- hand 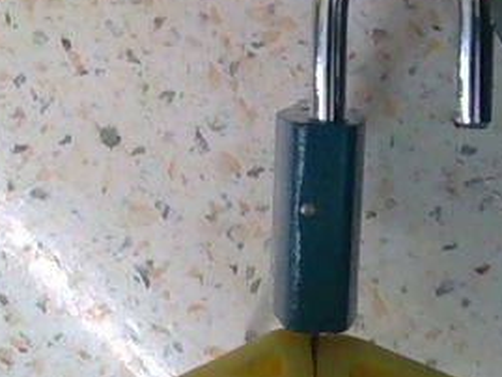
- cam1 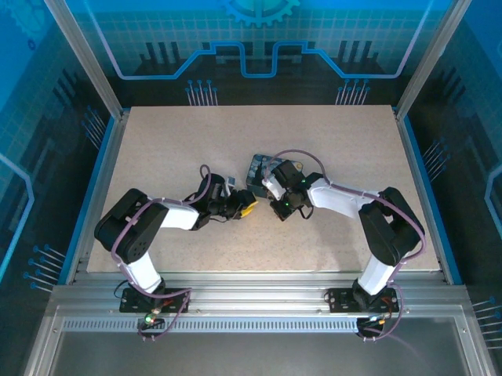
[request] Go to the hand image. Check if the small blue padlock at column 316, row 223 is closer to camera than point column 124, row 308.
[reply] Yes.
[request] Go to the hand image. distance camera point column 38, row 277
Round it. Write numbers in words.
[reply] Thirteen centimetres.
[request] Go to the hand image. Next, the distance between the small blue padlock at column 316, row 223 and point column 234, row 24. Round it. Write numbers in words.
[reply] Five centimetres.
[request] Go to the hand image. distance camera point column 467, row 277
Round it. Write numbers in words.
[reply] Twelve centimetres.
